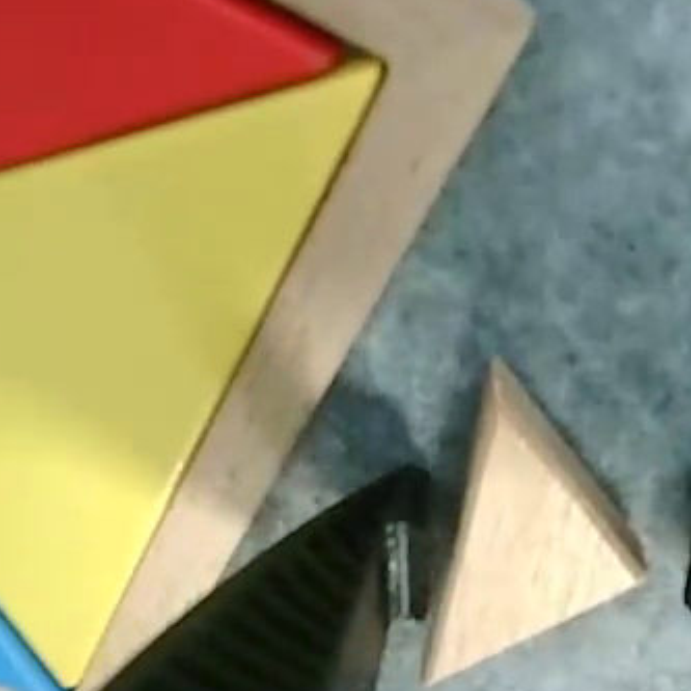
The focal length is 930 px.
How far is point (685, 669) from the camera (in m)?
0.135
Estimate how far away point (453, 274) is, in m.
0.104
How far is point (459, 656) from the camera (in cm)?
12.3
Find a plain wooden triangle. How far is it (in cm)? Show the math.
Pixel: (521, 536)
Opposite edges: (460, 521), (644, 565)
Size in the image = √((644 − 460)² + (565 − 521)²) = 189 px
Actual size ≈ 2.4 cm
Depth = focal length × actual size ÷ size in the image = 930 × 2.4 ÷ 189 = 11.8 cm
